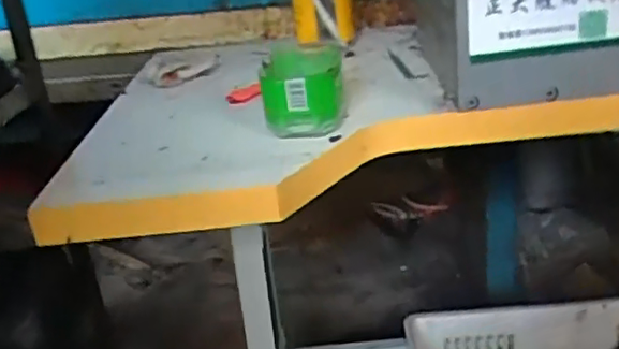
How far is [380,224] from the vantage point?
2.176 meters

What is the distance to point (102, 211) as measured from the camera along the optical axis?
0.596 m

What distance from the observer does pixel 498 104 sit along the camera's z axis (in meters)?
0.690

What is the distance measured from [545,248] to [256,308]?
40.75 inches

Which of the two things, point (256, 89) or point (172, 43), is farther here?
point (172, 43)

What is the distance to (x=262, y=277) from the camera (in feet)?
3.227

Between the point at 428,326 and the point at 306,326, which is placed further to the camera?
the point at 306,326

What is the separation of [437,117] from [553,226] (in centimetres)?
122.5

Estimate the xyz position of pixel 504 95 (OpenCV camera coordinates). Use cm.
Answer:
(19.8, -8.1, 68.0)

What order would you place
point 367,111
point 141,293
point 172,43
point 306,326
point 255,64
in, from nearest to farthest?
point 367,111 < point 255,64 < point 172,43 < point 306,326 < point 141,293

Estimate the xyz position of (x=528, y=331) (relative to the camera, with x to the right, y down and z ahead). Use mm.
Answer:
(361, 258, 1104)

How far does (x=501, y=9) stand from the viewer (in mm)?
640

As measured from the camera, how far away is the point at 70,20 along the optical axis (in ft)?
4.645

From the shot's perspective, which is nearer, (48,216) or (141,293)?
(48,216)

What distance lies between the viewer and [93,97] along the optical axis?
1199 mm

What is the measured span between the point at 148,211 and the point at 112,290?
1503 mm

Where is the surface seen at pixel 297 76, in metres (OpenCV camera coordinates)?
(-0.011, -0.095, 0.656)

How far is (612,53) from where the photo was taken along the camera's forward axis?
0.664m

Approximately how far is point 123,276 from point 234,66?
1160 mm

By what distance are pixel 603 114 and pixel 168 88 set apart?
1.743 ft

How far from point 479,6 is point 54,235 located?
0.448 metres

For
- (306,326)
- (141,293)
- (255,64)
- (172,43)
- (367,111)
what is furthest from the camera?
(141,293)

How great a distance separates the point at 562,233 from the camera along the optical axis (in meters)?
1.753
